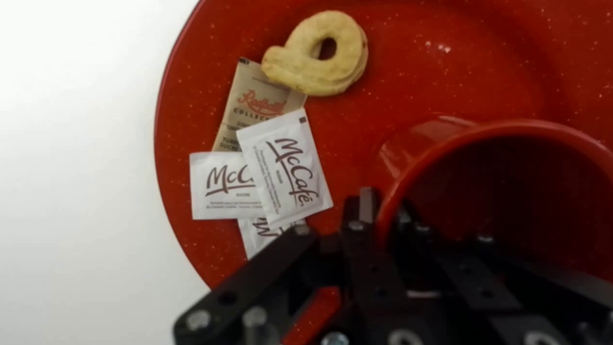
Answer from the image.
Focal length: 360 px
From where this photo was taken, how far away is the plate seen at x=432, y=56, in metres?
It's roughly 0.191 metres from the lens.
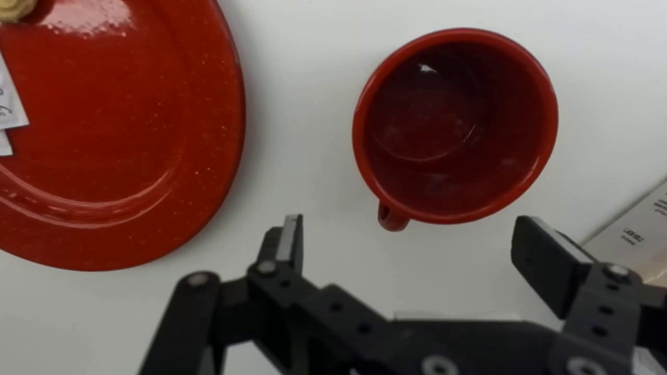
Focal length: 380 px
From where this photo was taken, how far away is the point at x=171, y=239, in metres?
It's roughly 0.279 metres from the lens.
